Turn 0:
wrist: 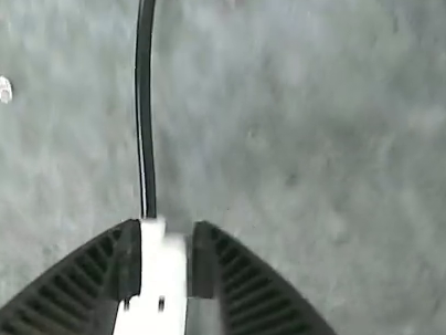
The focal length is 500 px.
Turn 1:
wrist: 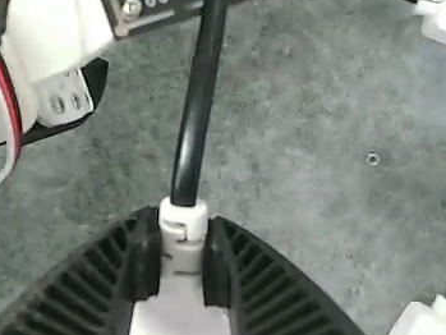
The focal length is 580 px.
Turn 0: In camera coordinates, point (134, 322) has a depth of 174 mm.
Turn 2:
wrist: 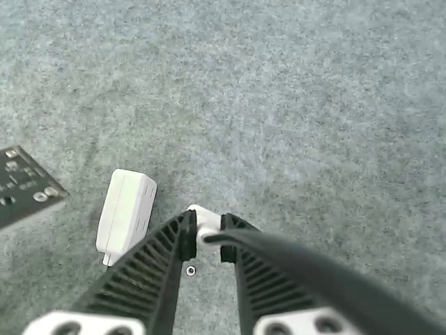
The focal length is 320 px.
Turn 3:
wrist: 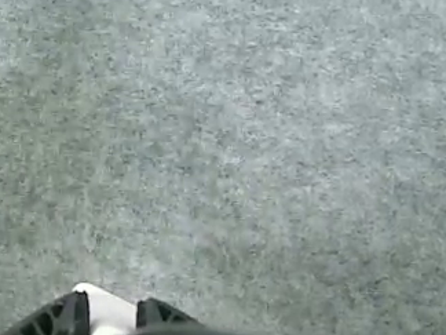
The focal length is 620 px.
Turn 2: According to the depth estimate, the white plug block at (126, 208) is 193 mm from the camera.
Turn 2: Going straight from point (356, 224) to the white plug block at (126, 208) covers 145 mm.
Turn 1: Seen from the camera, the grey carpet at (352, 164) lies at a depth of 261 mm.
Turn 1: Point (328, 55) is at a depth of 258 mm.
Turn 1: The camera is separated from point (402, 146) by 261 mm.
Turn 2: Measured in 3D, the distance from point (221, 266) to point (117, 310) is 126 mm.
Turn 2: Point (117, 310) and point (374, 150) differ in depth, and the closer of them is point (117, 310).
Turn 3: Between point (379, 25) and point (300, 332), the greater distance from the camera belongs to point (379, 25).
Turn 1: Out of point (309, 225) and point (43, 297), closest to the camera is point (43, 297).
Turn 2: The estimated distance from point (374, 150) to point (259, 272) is 161 mm.
